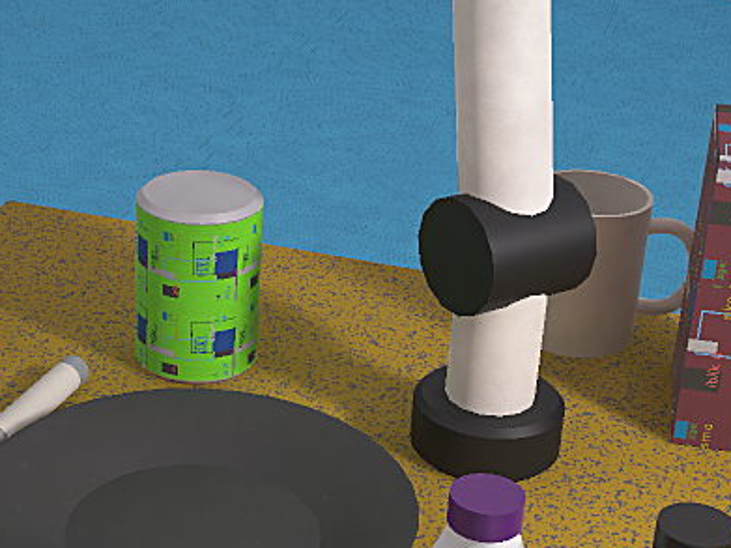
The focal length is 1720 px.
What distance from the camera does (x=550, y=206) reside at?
2.951ft

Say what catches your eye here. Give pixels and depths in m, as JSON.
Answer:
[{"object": "can", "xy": [197, 275], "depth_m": 0.978}, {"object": "plate", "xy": [191, 513], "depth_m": 0.883}]

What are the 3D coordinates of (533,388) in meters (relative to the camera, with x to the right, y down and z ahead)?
(0.092, 0.062, 0.943)

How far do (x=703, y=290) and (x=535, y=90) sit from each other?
15.8 cm

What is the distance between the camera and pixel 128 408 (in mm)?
943

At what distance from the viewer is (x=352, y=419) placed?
3.245ft

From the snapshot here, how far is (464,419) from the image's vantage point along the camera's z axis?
0.928 metres

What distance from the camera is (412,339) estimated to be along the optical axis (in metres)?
1.085

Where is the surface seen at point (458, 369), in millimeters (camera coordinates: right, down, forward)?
(50, 52, 934)

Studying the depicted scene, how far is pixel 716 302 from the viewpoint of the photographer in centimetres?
94.8

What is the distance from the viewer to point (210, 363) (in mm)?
1004

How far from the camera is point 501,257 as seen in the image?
876 mm
